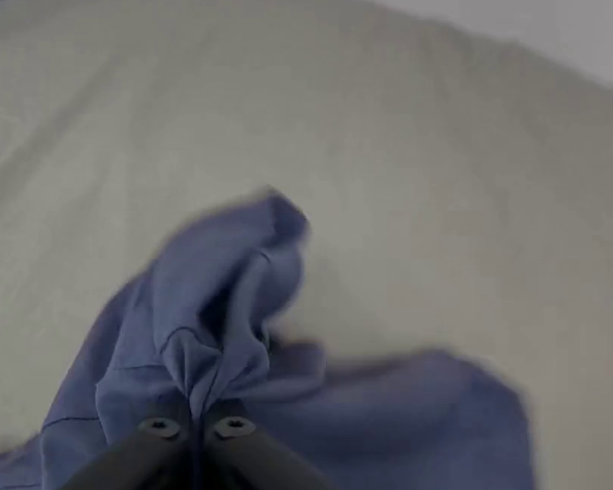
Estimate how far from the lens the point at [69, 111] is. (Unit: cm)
The point at [69, 111] has a depth from the camera of 34.6 cm.
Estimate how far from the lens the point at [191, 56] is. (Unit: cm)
The point at [191, 56] has a depth from the camera of 45.3 cm.
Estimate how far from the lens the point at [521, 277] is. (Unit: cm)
The point at [521, 277] has a depth from the camera of 31.5 cm.
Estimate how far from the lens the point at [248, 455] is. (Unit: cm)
The point at [248, 455] has a depth from the camera of 8.1 cm.
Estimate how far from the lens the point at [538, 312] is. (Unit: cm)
The point at [538, 312] has a depth from the camera of 29.6 cm.
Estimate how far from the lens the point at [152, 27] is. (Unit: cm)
The point at [152, 27] has a depth from the camera of 50.3 cm.
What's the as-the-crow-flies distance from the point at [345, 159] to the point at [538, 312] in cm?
Measured in 3D, the distance from the point at [345, 159] to the point at [538, 312] is 20.1 cm.
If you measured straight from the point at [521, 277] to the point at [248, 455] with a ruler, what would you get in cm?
The point at [521, 277] and the point at [248, 455] sit about 29.6 cm from each other.
